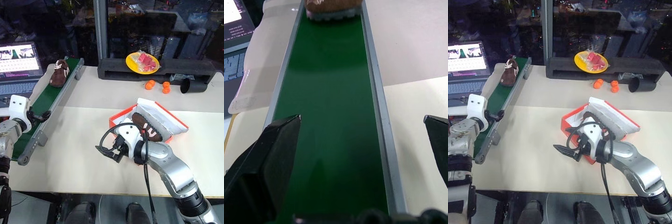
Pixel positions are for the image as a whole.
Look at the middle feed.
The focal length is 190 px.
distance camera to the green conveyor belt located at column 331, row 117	5.1 in
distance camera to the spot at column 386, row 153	4.4 in
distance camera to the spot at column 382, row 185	4.0 in
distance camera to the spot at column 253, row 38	13.3 in
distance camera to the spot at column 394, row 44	9.1 in
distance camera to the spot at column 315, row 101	5.5 in
